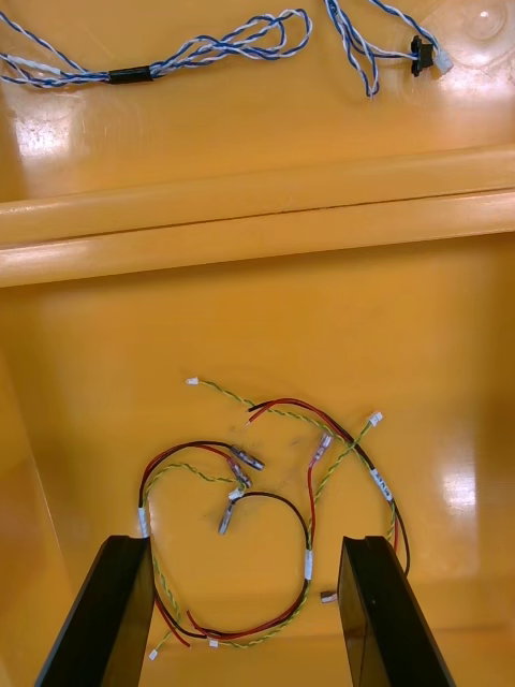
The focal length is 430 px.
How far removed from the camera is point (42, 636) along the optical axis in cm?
25.6

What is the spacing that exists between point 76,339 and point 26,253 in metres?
0.08

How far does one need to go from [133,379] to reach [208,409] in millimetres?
46

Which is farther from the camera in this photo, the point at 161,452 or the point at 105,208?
the point at 161,452

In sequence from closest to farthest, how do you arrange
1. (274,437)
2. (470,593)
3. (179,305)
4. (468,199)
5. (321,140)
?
(468,199)
(321,140)
(179,305)
(274,437)
(470,593)

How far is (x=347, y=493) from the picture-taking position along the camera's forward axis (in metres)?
0.26

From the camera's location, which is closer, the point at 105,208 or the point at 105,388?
the point at 105,208

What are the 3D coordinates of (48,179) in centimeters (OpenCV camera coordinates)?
(-10.1, -8.3, 21.3)

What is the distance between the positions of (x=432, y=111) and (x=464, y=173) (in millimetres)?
72

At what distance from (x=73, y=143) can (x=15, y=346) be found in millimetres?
115

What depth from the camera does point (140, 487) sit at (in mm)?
262

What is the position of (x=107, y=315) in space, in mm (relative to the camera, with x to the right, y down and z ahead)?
(-77, -15, 232)

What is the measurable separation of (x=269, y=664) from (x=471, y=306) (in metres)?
0.27

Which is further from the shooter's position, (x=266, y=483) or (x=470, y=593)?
(x=470, y=593)

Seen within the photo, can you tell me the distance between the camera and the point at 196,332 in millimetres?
233

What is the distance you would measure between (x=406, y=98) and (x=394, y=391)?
149 millimetres

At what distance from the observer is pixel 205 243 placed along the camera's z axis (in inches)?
6.21

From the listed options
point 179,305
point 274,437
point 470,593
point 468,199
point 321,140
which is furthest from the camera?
point 470,593

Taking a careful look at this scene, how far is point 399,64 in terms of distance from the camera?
0.19 m

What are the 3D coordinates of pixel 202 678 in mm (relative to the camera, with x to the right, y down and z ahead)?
(-31, 224, 279)

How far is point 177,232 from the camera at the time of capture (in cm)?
15.7

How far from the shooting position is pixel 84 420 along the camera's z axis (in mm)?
251

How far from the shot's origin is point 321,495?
0.26 m
